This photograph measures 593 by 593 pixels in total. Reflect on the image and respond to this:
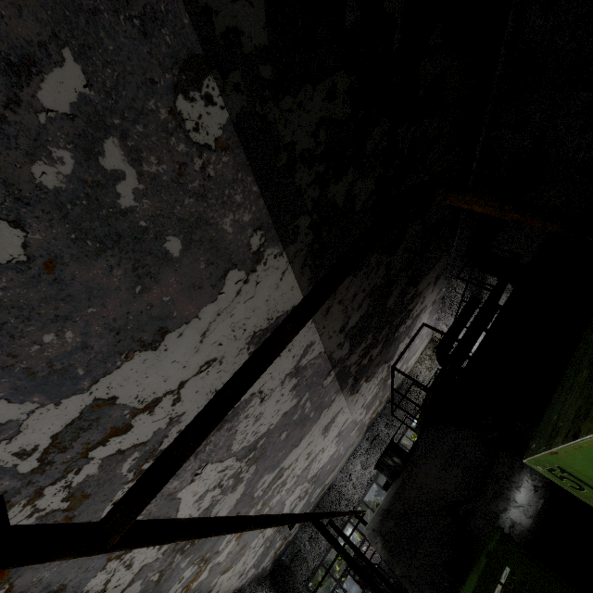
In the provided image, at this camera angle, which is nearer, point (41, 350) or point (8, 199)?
point (8, 199)

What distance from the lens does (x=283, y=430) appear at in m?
8.98

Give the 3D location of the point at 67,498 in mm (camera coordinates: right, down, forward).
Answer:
(-3242, 2862, 4191)

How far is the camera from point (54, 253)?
281 centimetres

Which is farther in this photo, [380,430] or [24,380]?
[380,430]

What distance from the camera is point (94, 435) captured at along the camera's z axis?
405 cm

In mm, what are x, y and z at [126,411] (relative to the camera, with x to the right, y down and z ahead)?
(-2453, 1664, 4277)

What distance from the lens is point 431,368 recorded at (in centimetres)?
2119

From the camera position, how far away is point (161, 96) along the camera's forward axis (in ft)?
9.47

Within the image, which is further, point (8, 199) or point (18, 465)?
point (18, 465)

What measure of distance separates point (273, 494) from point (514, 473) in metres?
9.08

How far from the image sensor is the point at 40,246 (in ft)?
8.89

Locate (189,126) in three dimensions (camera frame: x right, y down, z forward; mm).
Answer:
(-1152, -1830, 3191)

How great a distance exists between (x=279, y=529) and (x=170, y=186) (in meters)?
16.3

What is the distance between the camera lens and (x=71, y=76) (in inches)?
93.6

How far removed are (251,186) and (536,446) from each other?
404cm

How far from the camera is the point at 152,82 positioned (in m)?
2.78

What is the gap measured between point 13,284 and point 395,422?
69.5 feet

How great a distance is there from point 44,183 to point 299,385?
23.5 feet

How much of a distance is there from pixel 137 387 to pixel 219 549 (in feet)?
28.0

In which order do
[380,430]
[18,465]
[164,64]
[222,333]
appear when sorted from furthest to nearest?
[380,430], [222,333], [18,465], [164,64]

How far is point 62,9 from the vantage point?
2.19 meters

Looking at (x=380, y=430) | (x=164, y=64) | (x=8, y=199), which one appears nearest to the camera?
(x=8, y=199)
